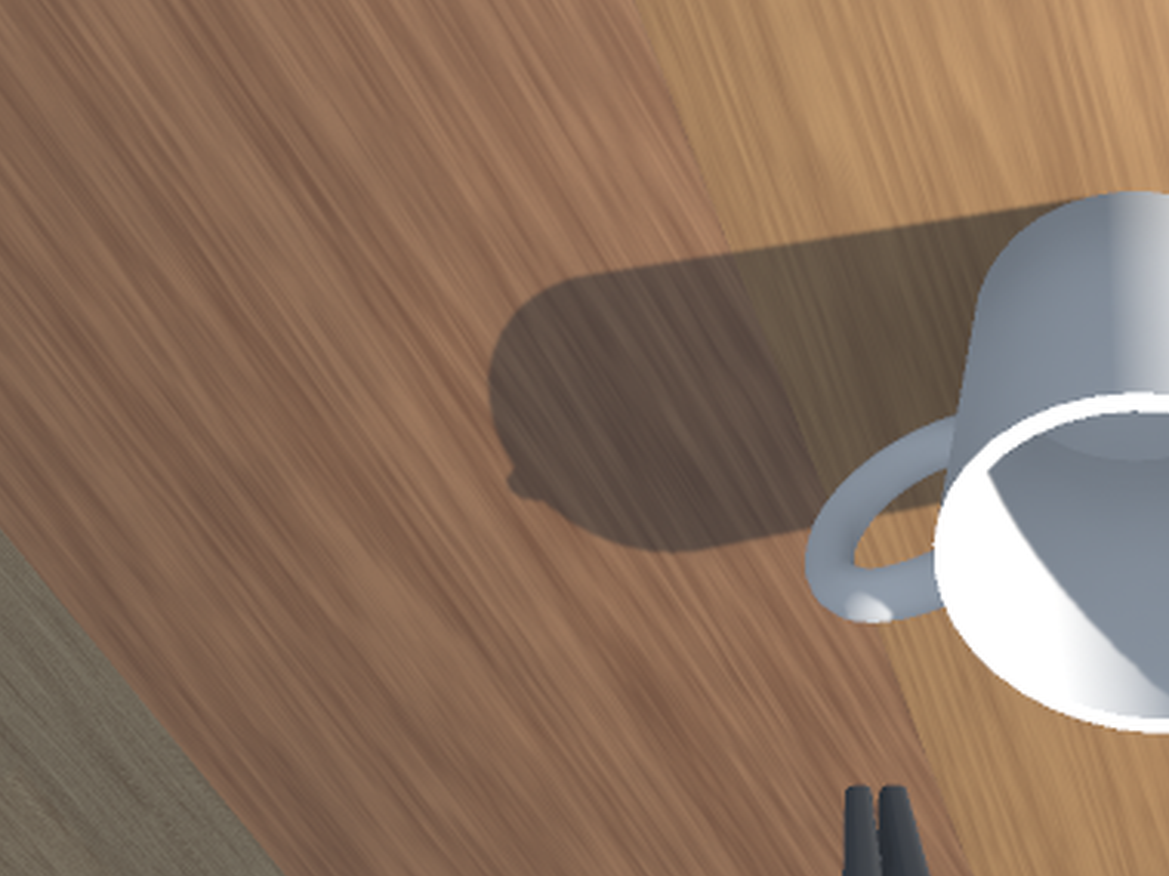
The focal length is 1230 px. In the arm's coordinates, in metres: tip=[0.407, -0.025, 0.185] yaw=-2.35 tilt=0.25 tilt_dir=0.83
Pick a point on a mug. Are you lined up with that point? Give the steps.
Mug: at (1130, 507)
Spot straight below the gripper: (995, 186)
Gap right in the image ≈ 0.034 m
Gap up in the image ≈ -0.062 m
Image right, in the arm's axes = (cos(yaw), sin(yaw)) = (cos(-2.35), sin(-2.35)) = (-0.703, -0.711)
Image up, in the arm's axes = (-sin(yaw), cos(yaw)) = (0.711, -0.703)
Move = gap right × image right + gap up × image up = 0.034 × (-0.703, -0.711) + (-0.062) × (0.711, -0.703) = (-0.068, 0.019) m
Goal = tip + move = (0.407, -0.025) + (-0.068, 0.019) = (0.339, -0.006) m
Distance to move = √((-0.068)² + 0.019²) = 0.071 m
Lined up (within 0.02 m)? 0.071 ≥ 0.02, so no
